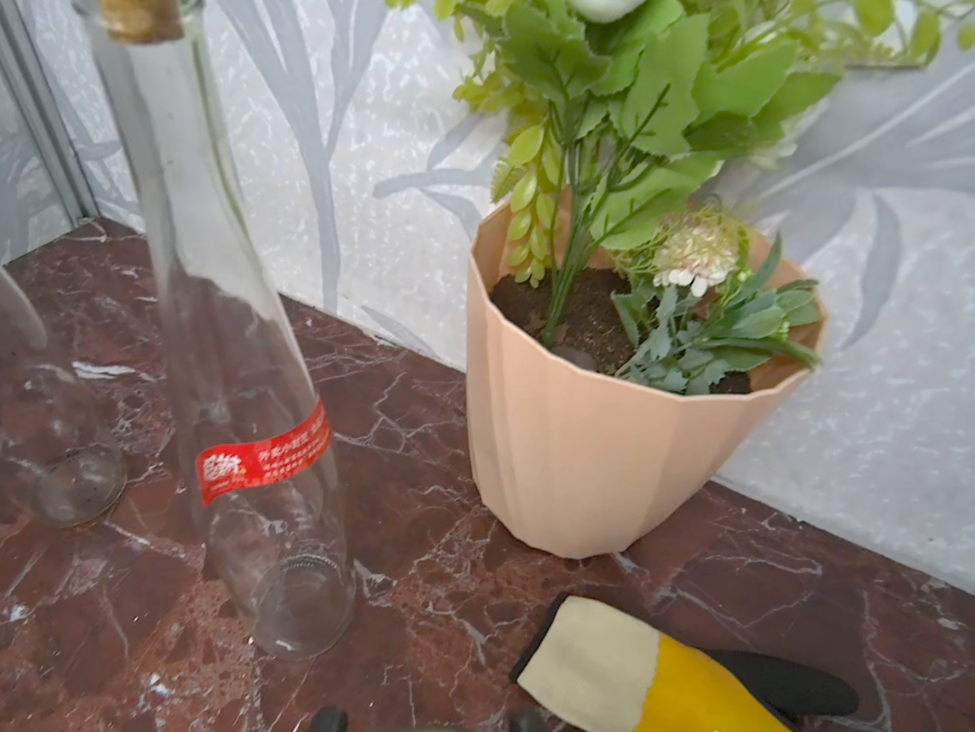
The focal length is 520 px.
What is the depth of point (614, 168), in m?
0.267
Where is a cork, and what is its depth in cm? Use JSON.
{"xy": [158, 21], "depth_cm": 12.0}
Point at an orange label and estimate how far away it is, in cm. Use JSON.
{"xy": [234, 467], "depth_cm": 19.9}
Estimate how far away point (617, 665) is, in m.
0.316
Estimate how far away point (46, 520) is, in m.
0.376
